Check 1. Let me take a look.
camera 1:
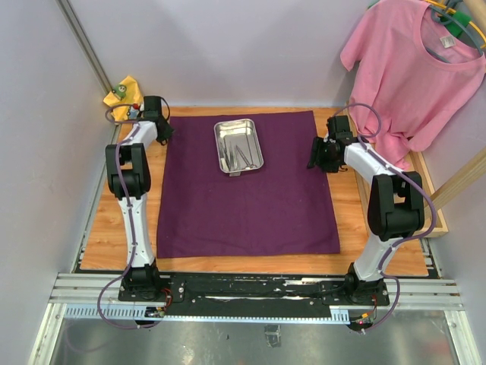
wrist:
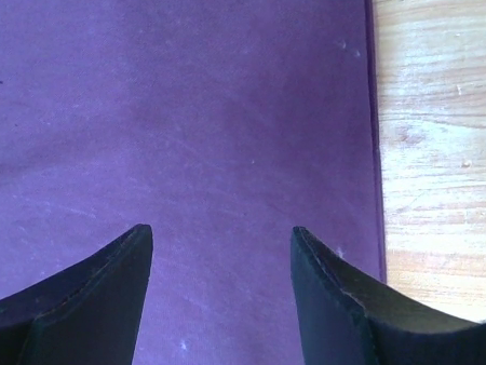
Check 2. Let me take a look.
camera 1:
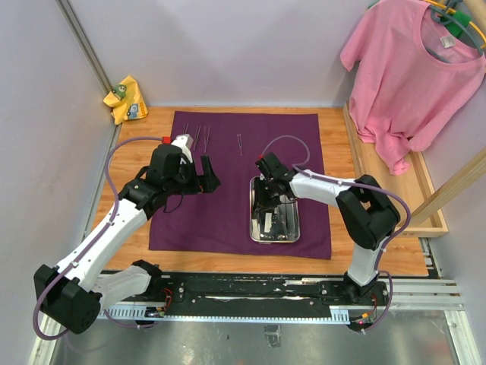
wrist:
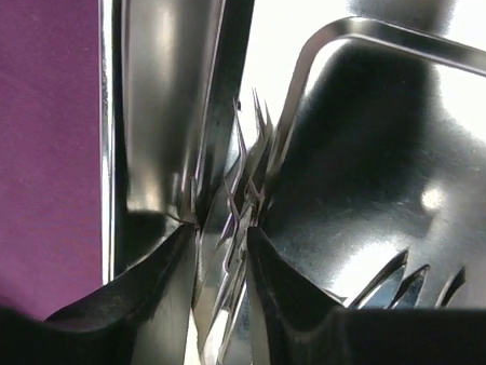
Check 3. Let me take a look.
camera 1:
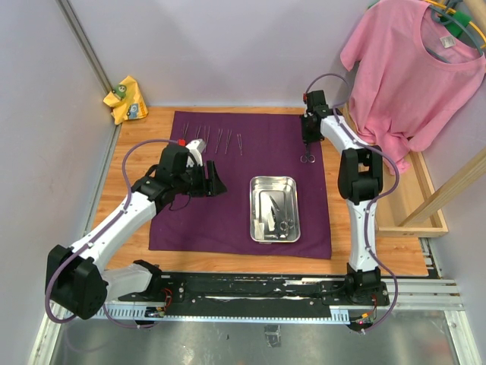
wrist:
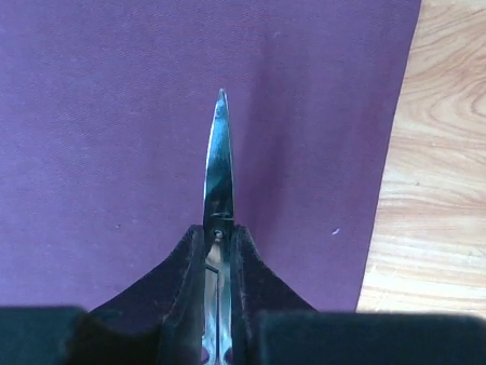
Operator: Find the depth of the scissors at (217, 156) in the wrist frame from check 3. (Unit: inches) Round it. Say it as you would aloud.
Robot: Five inches
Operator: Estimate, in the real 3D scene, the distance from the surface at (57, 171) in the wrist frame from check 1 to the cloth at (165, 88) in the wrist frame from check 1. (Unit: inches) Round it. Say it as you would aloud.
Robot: Three inches
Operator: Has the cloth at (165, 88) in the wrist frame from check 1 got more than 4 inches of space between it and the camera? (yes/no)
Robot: Yes
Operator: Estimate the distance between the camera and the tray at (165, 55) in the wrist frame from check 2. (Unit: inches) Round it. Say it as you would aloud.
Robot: Four inches
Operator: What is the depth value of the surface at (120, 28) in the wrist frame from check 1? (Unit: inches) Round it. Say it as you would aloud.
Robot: Seven inches
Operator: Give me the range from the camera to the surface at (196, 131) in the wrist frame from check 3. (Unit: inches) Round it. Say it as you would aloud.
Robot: Six inches
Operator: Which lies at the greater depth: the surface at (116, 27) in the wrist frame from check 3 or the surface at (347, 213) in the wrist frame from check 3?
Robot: The surface at (347, 213) in the wrist frame from check 3
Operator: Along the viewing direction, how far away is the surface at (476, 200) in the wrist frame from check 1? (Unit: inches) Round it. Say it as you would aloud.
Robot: Seven inches
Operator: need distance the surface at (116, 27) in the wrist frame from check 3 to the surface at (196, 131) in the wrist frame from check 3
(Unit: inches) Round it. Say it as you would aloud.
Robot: Two inches
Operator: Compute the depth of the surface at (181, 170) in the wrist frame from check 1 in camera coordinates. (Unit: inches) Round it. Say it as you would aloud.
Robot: Eight inches
